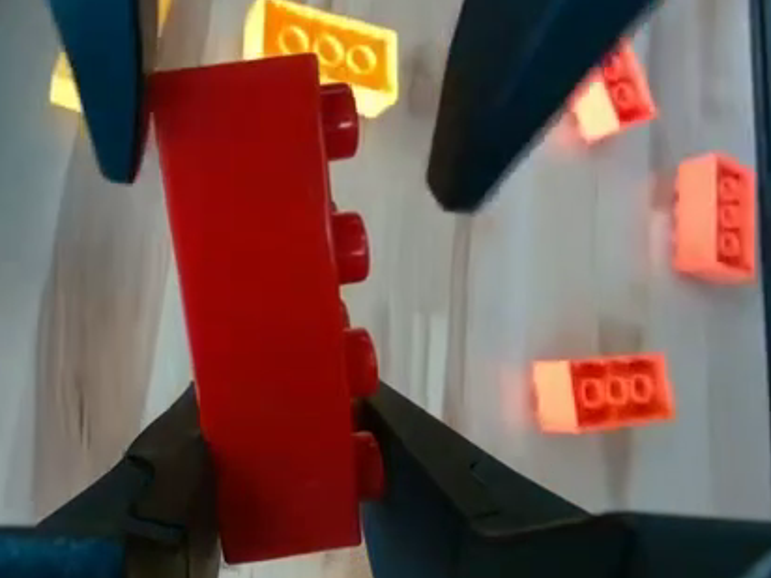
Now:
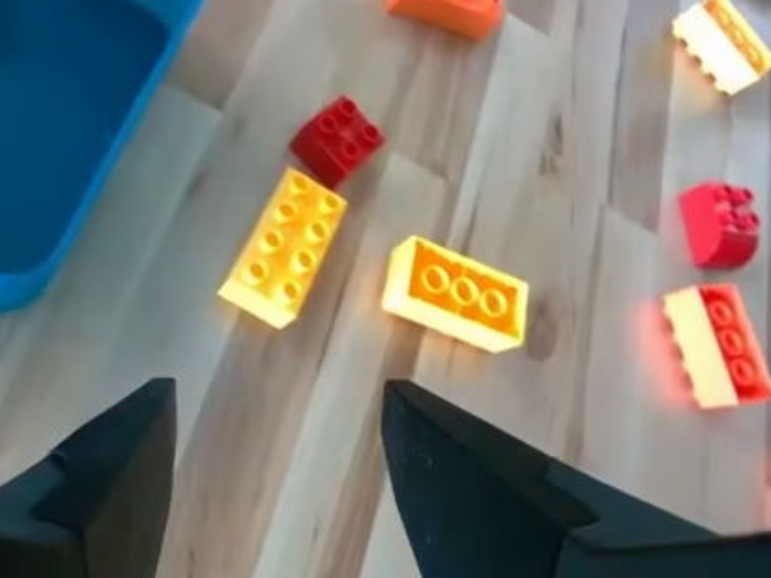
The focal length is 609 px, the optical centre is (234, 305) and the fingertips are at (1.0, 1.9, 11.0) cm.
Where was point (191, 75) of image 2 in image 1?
out of view
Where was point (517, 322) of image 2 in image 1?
[390, 77]
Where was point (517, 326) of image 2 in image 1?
[390, 81]
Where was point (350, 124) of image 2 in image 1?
out of view
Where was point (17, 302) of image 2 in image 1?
out of view
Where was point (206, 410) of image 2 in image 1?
[62, 239]
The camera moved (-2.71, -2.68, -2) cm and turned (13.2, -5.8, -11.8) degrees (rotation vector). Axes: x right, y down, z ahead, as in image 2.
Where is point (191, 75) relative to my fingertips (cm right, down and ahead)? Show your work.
Match in image 1: out of view, so can't triangulate
Depth ≈ 29.1 cm
Right of the camera = (x − centre x) × depth ÷ focal length = (191 − 234) × 29.1 ÷ 609 = -2.1 cm
Down from the camera = (y − centre y) × depth ÷ focal length = (75 − 305) × 29.1 ÷ 609 = -11.0 cm
Offset = (right, down, depth) − fingertips = (-2.1, -11.0, 29.1) − (1.0, 1.9, 11.0) = (-3.1, -12.9, 18.1) cm
Would the fingertips close on that exact spot? no
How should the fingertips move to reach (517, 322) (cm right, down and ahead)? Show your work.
Match in image 1: (390, 77)
Lens distortion: small
Corrected for the turn = (390, 77) rotated by (-13.2, 5.8, 11.8) degrees = (477, 262)
Disparity in y = 262 − 322 = -60 px
Pixels from centre = 262 − 305 = -43 px
Depth = (focal length × move down − pixels from centre × move ahead) ÷ disparity = (609 × (-2.68) − (-43) × (-2)) ÷ (-60) = (-1632.12 − 86) ÷ (-60) = -1718.12 ÷ (-60) = 28.6 cm
Right of the camera = (x − centre x) × depth ÷ focal length = (517 − 234) × 28.6 ÷ 609 = 13.3 cm
Down from the camera = (y − centre y) × depth ÷ focal length = (322 − 305) × 28.6 ÷ 609 = 0.8 cm
Offset = (right, down, depth) − fingertips = (13.3, 0.8, 28.6) − (1.0, 1.9, 11.0) = (12.3, -1.1, 17.6) cm
Would the fingertips close on that exact spot? no
